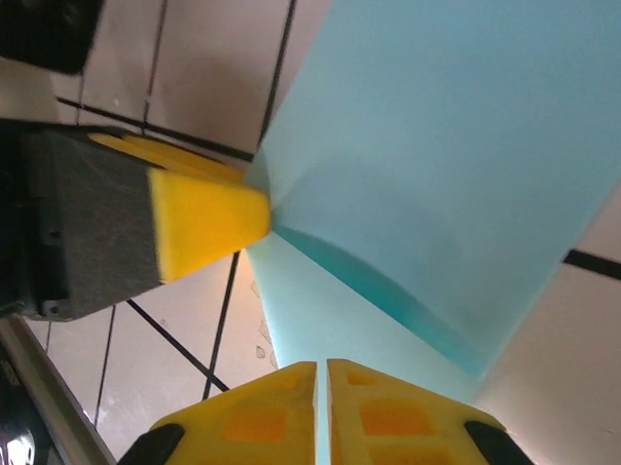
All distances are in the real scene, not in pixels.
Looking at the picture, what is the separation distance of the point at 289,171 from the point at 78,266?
7.8 cm

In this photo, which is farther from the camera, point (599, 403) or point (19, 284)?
point (19, 284)

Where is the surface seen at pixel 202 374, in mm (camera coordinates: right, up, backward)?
(-51, -66, -190)

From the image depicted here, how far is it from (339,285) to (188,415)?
0.078 meters

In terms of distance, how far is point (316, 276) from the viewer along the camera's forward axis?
145mm

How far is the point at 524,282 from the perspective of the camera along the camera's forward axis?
0.333 feet

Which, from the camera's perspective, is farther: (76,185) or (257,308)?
(257,308)

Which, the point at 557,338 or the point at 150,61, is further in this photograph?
the point at 150,61

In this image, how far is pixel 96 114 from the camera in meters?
0.271

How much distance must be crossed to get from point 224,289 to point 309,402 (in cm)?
11.5

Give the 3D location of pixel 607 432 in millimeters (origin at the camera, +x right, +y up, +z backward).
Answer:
(67, -45, -90)

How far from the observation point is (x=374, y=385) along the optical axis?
76 millimetres

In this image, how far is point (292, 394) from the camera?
7.3cm

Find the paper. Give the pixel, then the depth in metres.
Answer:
[446, 136], 0.115 metres

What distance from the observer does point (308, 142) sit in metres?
0.148

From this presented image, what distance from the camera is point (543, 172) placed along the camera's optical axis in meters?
0.099

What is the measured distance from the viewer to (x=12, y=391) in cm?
36.1

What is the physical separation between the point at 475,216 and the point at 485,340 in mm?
33
